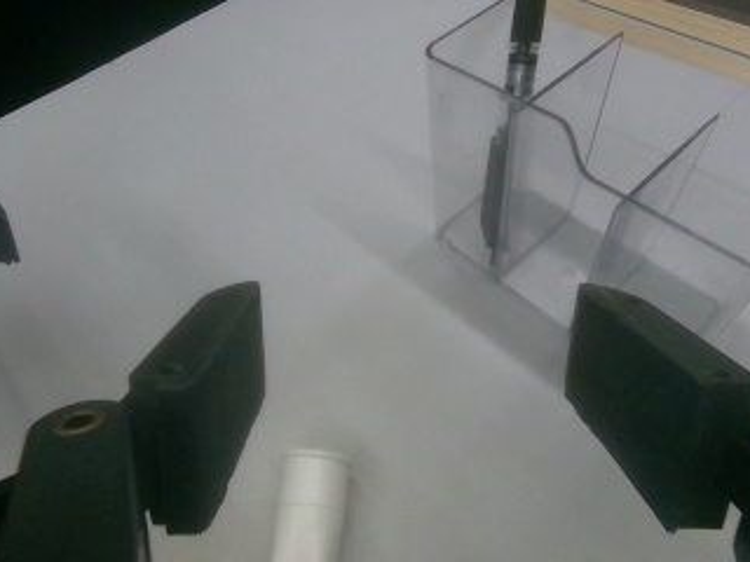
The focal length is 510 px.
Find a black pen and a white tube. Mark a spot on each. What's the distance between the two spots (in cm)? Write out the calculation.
Black pen: at (523, 31), depth ≈ 19.6 cm
White tube: at (312, 483), depth ≈ 17.6 cm
Gap in the image plane ≈ 18.4 cm
Depth gap = 19.6 - 17.6 = 2.0 cm
Straight-line distance = √(gap in the image plane² + depth gap²) = √(18.4² + 2.0²) = 18.5 cm
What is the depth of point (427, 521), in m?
0.187
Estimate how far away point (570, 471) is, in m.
0.191
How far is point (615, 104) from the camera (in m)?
0.196
